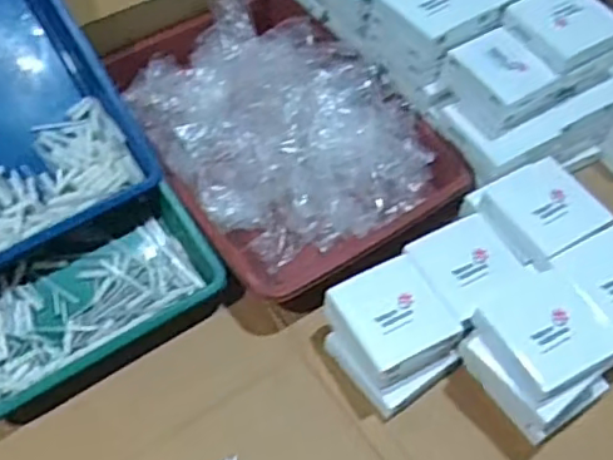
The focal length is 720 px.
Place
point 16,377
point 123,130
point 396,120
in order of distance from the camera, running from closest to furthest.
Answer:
point 16,377 < point 123,130 < point 396,120

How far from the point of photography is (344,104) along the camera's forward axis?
2.408ft

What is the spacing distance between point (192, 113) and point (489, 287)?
14.04 inches

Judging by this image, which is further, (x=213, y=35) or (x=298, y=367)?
(x=213, y=35)

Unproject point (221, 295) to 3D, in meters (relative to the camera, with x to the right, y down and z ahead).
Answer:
(-0.079, 0.060, 0.666)

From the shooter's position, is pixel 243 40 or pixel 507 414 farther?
pixel 243 40

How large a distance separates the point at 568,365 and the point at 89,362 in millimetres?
394

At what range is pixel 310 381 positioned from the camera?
0.644 meters

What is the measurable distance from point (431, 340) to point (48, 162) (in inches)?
14.93

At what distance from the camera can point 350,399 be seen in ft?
2.071

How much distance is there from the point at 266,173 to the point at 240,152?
0.036 metres

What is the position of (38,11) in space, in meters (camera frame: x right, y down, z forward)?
(-0.259, -0.211, 0.683)

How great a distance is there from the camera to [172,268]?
0.668 m

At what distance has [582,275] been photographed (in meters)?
0.628

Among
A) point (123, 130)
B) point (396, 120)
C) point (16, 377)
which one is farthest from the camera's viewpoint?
point (396, 120)

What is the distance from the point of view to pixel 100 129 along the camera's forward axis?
2.215ft

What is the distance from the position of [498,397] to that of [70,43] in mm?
509

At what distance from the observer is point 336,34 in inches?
32.01

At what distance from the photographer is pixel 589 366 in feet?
1.899

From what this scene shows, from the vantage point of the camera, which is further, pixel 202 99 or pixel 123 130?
pixel 202 99

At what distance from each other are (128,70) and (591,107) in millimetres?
485

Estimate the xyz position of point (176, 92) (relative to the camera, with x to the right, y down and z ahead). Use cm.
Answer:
(-14.3, -15.1, 78.4)

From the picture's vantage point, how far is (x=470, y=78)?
27.58 inches
